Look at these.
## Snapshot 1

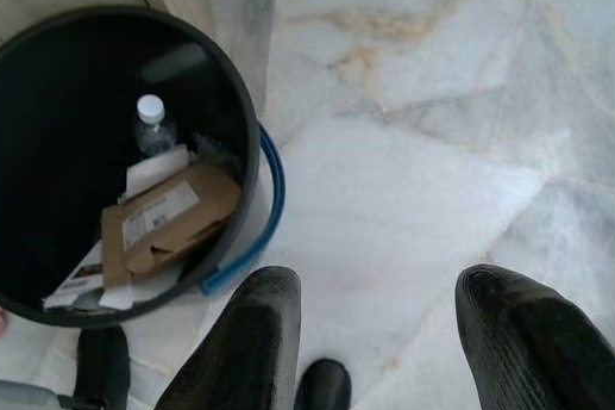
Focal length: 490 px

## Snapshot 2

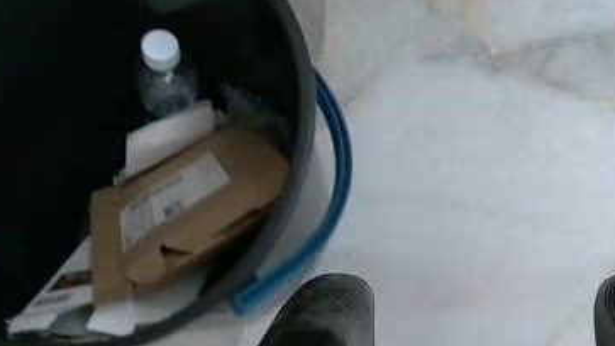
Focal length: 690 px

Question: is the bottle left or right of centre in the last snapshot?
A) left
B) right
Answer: A

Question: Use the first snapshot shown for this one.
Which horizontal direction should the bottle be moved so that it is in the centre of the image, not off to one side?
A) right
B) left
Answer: A

